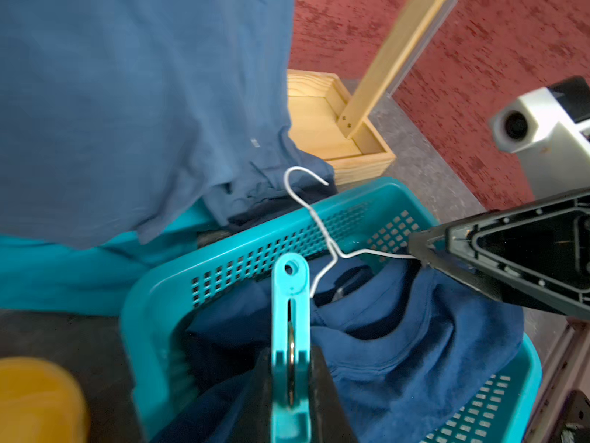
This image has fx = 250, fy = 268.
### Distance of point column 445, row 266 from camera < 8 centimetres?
No

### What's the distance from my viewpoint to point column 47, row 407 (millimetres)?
171 millimetres

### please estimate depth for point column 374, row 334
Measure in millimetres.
258 millimetres

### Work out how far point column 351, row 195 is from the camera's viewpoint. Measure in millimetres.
298 millimetres

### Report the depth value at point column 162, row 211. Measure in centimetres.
16.7 centimetres

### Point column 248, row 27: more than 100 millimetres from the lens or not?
Yes

